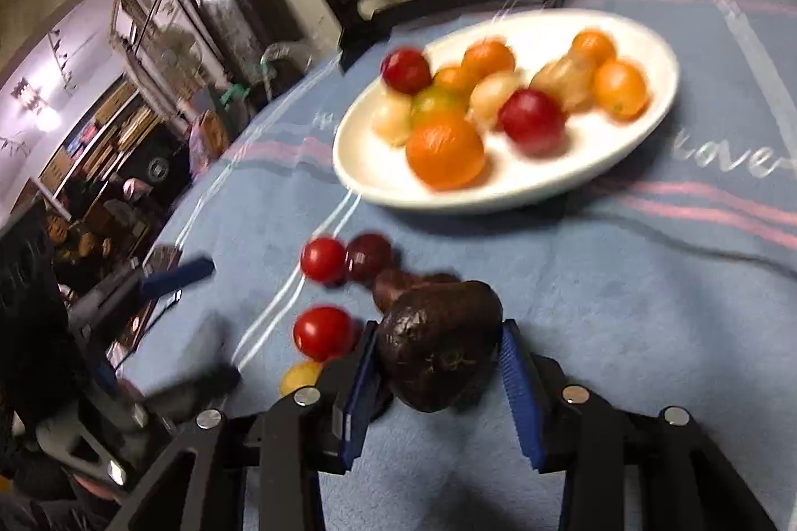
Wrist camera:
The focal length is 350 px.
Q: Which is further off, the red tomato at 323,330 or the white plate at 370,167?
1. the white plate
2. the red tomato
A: 1. the white plate
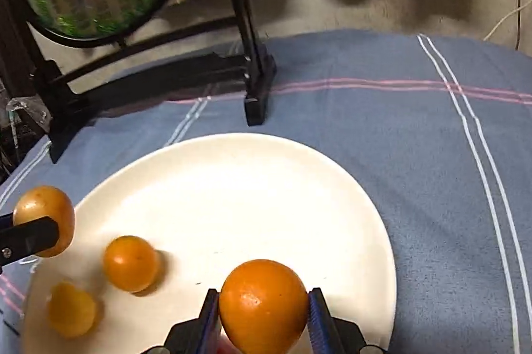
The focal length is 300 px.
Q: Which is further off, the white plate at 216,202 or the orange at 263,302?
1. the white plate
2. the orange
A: 1. the white plate
